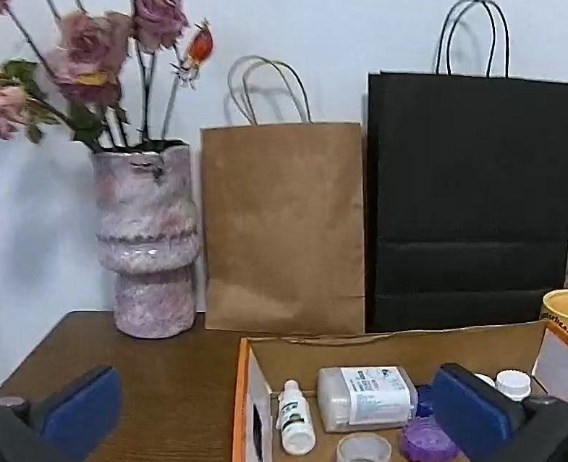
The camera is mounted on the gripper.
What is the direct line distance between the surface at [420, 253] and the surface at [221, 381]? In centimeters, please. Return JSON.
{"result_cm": 28}
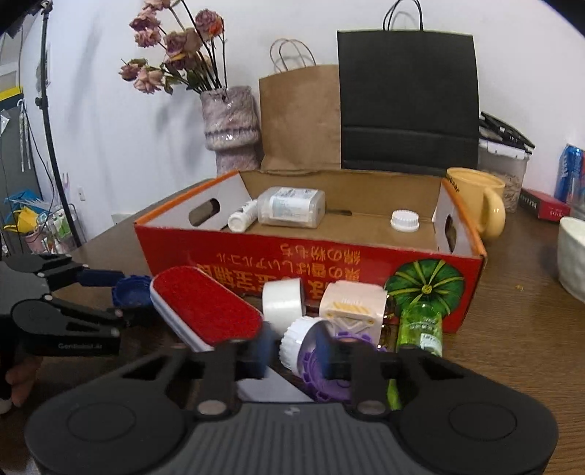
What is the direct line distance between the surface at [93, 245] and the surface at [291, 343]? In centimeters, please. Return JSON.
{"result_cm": 48}
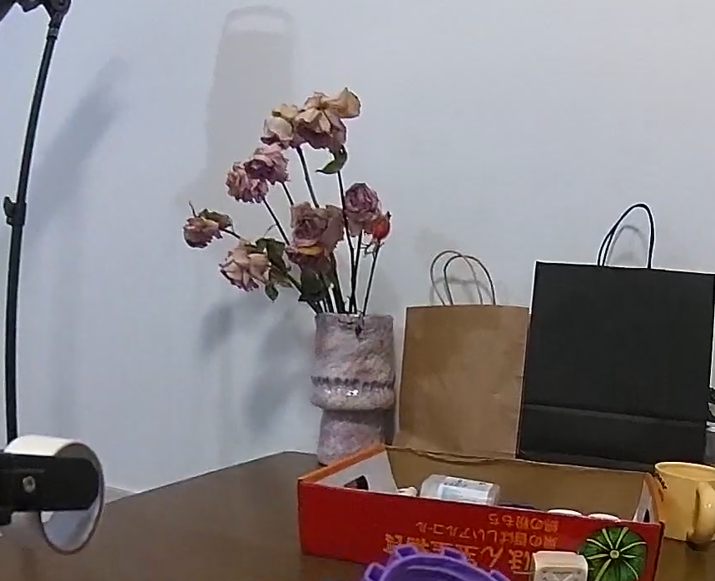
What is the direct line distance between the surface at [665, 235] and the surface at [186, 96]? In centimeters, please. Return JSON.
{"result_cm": 102}
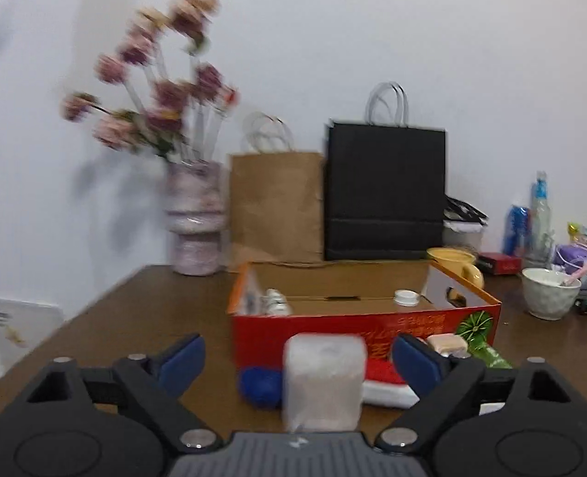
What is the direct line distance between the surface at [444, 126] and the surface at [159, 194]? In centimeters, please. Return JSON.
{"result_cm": 72}
